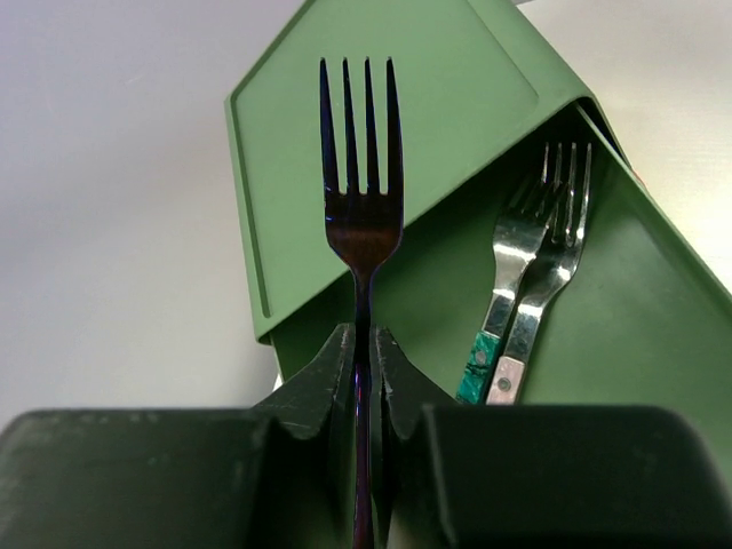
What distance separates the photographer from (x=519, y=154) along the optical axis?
0.23 meters

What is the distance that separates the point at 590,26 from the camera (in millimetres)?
396

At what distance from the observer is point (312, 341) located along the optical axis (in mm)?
258

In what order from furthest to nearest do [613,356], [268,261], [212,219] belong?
[212,219], [268,261], [613,356]

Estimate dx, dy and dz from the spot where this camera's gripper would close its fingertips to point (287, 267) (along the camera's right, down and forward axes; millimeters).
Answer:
(-38, -24, 84)

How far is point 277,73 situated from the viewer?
0.30 meters

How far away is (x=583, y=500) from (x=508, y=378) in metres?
0.19

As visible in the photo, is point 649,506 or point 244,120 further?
point 244,120

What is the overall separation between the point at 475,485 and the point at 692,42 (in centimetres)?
43.1

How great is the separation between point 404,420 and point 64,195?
1.506 ft

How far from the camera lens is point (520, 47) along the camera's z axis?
0.558 feet

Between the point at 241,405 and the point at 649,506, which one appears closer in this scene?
the point at 649,506

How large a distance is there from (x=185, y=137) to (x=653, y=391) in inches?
18.77

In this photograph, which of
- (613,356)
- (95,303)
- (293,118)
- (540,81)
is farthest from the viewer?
(95,303)

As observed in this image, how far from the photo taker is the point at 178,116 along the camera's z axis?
47.8 cm

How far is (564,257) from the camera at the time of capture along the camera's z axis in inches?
8.00

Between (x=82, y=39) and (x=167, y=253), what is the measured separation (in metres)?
0.21

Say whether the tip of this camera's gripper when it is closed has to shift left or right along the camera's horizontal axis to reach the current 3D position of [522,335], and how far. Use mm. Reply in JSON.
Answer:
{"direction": "right", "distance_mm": 74}

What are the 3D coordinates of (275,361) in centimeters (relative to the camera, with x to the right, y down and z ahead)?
(-11.7, 12.0, 60.6)

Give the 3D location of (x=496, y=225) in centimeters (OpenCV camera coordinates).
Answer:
(6.6, -2.3, 21.9)

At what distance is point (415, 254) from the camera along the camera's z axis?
257mm

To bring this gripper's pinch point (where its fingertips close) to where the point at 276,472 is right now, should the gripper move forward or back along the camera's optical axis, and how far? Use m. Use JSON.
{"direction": "back", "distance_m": 0.103}

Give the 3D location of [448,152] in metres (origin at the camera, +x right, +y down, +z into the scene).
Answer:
(0.035, -0.048, 0.179)

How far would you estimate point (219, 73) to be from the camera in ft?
1.64

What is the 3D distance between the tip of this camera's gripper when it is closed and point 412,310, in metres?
0.11

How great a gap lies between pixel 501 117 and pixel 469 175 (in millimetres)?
25

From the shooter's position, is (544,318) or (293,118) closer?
(544,318)
